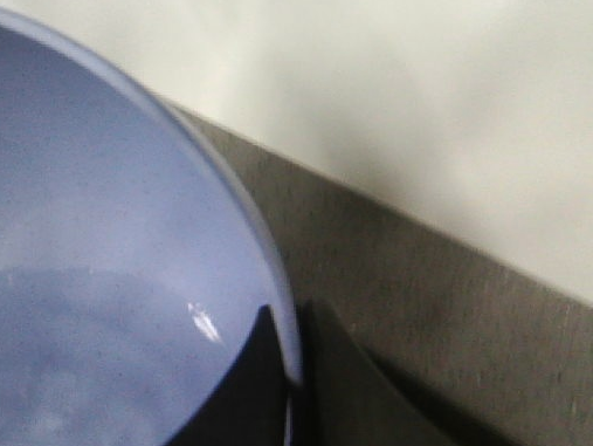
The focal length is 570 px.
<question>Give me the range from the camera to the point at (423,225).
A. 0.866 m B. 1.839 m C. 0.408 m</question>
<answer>C.</answer>
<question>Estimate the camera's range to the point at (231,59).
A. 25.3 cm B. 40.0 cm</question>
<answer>B.</answer>
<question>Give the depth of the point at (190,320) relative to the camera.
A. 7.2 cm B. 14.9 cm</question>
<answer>B.</answer>
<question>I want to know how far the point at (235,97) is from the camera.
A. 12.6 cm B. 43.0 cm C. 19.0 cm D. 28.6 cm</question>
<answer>B.</answer>
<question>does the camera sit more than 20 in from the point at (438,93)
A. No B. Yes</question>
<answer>A.</answer>
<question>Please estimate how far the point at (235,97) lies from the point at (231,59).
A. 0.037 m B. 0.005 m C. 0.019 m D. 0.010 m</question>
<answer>A.</answer>
